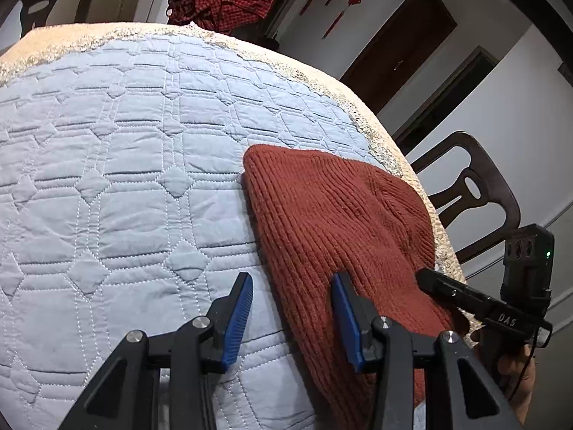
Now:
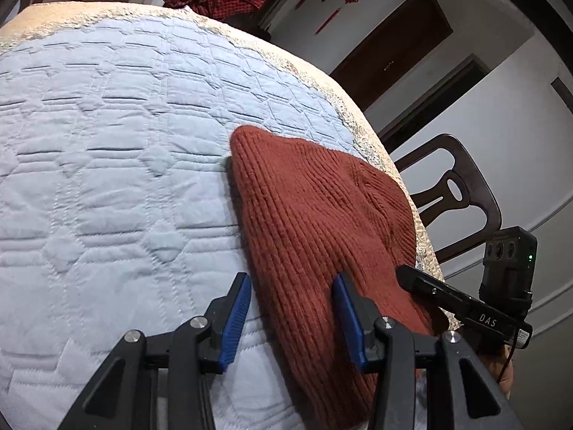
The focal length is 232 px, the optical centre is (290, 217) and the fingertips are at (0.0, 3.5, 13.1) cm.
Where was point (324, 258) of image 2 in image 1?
[340, 270]
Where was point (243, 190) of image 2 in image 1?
[257, 209]
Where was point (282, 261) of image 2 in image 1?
[300, 276]
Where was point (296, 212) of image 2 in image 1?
[310, 228]
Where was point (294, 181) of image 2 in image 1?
[308, 196]
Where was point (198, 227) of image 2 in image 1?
[219, 245]
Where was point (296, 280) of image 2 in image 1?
[315, 293]
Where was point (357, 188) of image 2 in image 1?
[374, 196]
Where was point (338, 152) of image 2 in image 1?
[354, 161]
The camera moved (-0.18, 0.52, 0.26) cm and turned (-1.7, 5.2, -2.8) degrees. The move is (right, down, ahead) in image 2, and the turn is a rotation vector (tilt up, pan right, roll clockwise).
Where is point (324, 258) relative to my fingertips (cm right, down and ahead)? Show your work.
Match in image 1: (340, 270)
Lens distortion: small
Corrected for the turn = (340, 270) rotated by (1.7, -5.2, 2.8) degrees = (316, 264)
Parallax in x = 316 - 324 = -8 px, too small to triangulate
Depth ≈ 12.5 cm
Right of the camera = (x - centre x) × depth / focal length = (324 - 290) × 12.5 / 232 = 1.8 cm
Down from the camera = (y - centre y) × depth / focal length = (258 - 217) × 12.5 / 232 = 2.2 cm
Offset = (right, down, depth) - fingertips = (1.8, 2.2, 12.5) - (0.0, 3.5, 13.1) = (1.8, -1.3, -0.6) cm
Between the fingers? maybe
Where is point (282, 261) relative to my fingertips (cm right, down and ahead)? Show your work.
Match in image 1: (300, 276)
Lens distortion: small
Corrected for the turn = (300, 276) rotated by (1.7, -5.2, 2.8) degrees = (276, 269)
Parallax in y = 269 - 261 = 8 px, too small to triangulate
Depth ≈ 12.4 cm
Right of the camera = (x - centre x) × depth / focal length = (282 - 290) × 12.4 / 232 = -0.4 cm
Down from the camera = (y - centre y) × depth / focal length = (261 - 217) × 12.4 / 232 = 2.4 cm
Offset = (right, down, depth) - fingertips = (-0.4, 2.4, 12.4) - (0.0, 3.5, 13.1) = (-0.4, -1.1, -0.7) cm
Between the fingers? maybe
